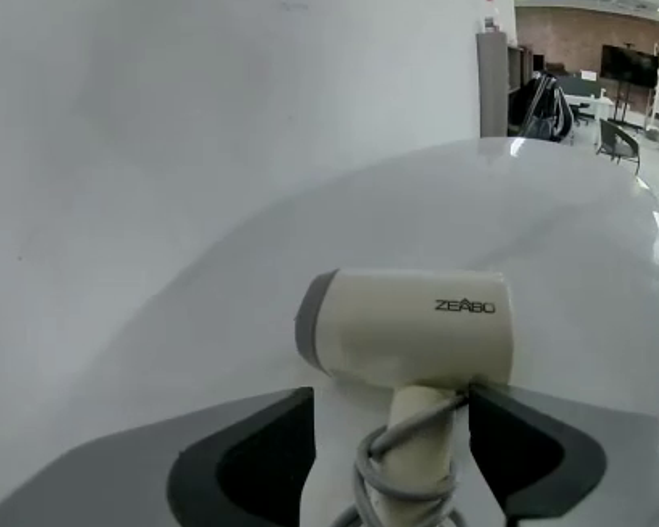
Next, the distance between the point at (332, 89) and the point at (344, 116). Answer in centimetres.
5.8 cm.
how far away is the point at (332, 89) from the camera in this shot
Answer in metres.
0.412 m.
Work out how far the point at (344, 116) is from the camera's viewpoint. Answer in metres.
0.449 m.
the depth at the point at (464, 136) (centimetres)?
71.4 cm.
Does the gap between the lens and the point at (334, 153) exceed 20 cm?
Yes.
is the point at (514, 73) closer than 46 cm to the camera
No.
